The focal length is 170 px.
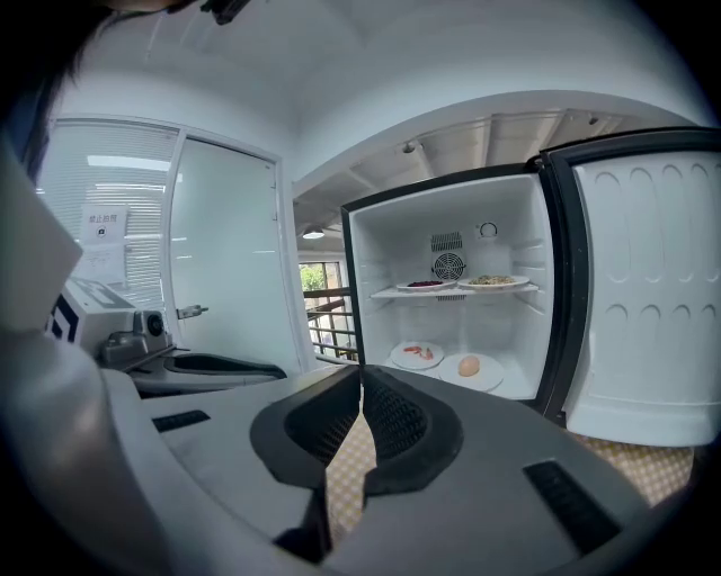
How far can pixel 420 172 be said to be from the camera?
3503 millimetres

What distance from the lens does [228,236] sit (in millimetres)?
1091

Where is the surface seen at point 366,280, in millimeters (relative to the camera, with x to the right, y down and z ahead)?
(10, -1, 401)

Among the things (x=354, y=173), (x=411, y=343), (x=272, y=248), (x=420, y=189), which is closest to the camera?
(x=420, y=189)

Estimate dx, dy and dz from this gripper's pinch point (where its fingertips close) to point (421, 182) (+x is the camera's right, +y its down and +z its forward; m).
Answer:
(0.118, -0.237, 0.176)

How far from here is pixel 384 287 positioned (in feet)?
1.588

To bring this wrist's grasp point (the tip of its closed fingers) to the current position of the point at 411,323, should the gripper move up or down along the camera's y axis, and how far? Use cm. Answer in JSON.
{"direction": "down", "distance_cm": 8.6}

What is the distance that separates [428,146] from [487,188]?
3.772 m

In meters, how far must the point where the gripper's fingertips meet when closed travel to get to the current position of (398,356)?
0.419

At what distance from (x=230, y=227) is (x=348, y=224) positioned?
50.11 inches

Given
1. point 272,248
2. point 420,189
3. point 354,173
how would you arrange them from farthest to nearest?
point 354,173, point 272,248, point 420,189

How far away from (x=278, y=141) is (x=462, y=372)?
2.303 m

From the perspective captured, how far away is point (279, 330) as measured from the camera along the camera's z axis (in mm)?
1413

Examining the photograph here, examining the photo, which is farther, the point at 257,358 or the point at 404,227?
the point at 257,358

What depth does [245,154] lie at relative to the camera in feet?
3.798

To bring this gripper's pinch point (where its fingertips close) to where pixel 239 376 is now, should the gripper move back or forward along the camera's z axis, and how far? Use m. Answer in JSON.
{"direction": "back", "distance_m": 0.026}

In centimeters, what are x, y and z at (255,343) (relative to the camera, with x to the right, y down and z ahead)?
(-86.9, 50.8, 120.4)

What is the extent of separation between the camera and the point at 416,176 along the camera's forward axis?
360.0 cm

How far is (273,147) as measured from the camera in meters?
1.355

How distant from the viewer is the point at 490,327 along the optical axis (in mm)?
412

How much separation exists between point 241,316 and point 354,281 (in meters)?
1.223

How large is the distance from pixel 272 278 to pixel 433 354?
1.410m

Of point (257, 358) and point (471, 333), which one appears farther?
point (257, 358)

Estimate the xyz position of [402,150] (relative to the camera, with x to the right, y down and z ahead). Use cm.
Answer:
(63.3, -206.2, 225.3)

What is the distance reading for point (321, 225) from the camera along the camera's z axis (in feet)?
13.802

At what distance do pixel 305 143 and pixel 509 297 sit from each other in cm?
218.7

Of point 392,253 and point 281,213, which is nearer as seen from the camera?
point 392,253
